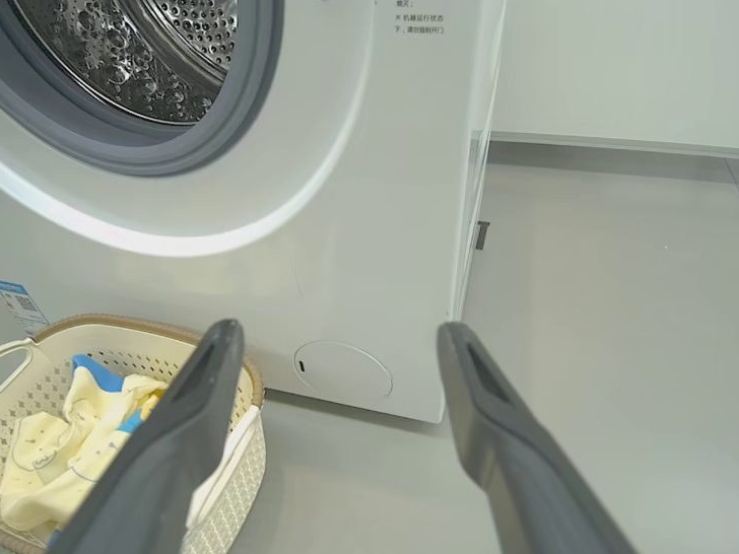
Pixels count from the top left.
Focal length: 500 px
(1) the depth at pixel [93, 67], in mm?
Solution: 509
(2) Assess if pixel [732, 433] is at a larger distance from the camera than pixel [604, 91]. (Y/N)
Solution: N
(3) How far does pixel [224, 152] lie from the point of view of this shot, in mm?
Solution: 392
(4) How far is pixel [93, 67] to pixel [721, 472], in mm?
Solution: 769
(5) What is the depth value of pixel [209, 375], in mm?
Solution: 85
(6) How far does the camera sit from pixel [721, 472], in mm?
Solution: 526
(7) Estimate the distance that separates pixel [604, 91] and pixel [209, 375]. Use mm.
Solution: 946
